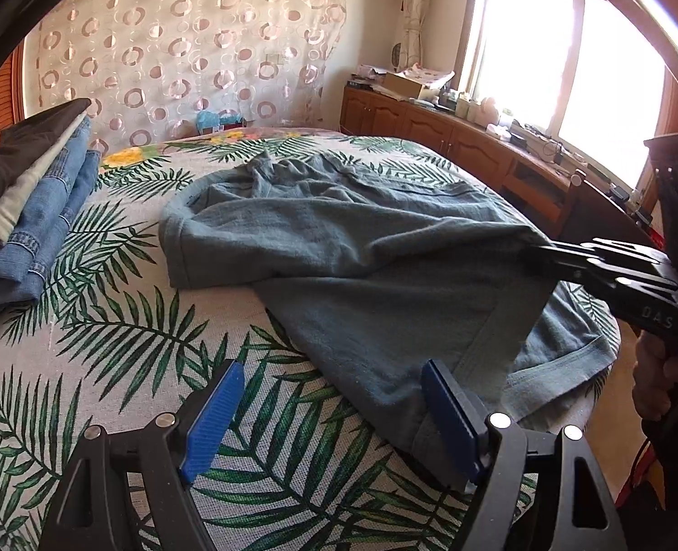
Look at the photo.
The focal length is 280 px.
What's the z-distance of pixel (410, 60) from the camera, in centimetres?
155.1 centimetres

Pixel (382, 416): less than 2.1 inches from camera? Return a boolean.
false

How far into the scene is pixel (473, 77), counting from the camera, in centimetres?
138.9 centimetres

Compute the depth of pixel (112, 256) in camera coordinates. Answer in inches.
6.2 inches

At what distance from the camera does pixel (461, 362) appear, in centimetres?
12.3 centimetres

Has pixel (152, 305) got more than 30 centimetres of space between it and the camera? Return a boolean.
false

